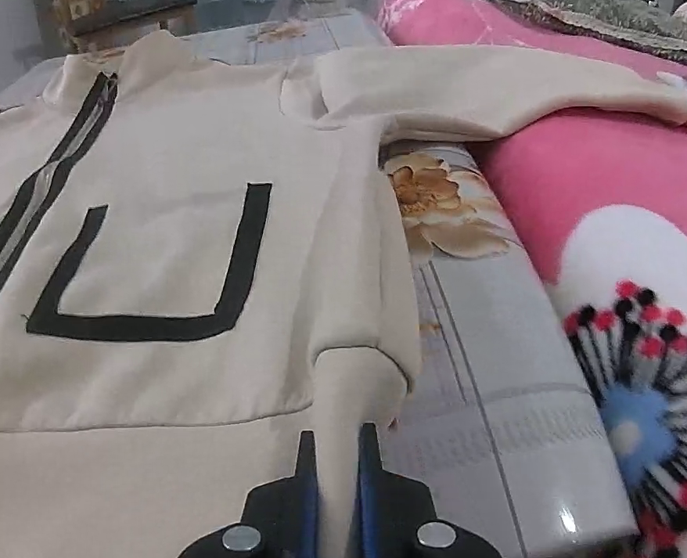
(1) How much farther from the camera is point column 178, row 9 than point column 415, row 52?
(A) 21 inches
(B) 60 inches
(C) 103 inches
(D) 35 inches
Solution: (D)
(2) Is point column 685, row 508 more remote from the camera than point column 595, row 277?
(A) No
(B) Yes
Solution: (A)
(3) For this image, is point column 475, row 353 less than 13 inches away from the camera?
(A) No
(B) Yes
Solution: (B)
(4) Tell me the distance between point column 595, row 277 and point column 415, row 52.
(A) 11 inches
(B) 21 inches
Solution: (A)
(5) Point column 651, row 428: more than 2.8 inches from the lens or not?
(A) Yes
(B) No
Solution: (A)
(6) Please tell me the depth of point column 679, row 99 as seen from the camera.
(A) 14 inches
(B) 8 inches
Solution: (A)
(7) What's the straight distance from point column 178, row 9 over to point column 651, row 428?
(A) 29 inches
(B) 62 inches
(C) 282 inches
(D) 133 inches
Solution: (B)
